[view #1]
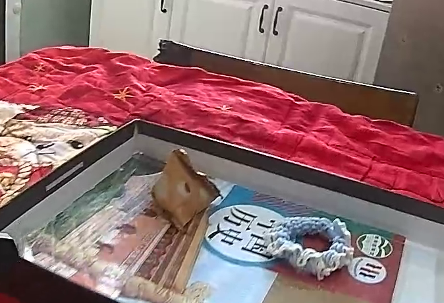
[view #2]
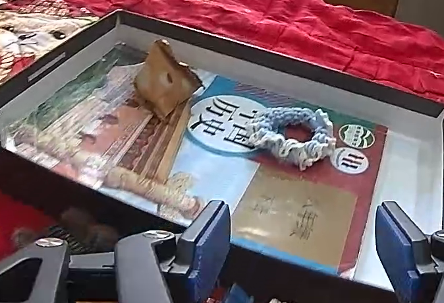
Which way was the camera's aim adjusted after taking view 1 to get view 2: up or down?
Down.
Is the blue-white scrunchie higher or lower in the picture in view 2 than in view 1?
Higher.
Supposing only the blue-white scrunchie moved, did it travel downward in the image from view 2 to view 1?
Yes.
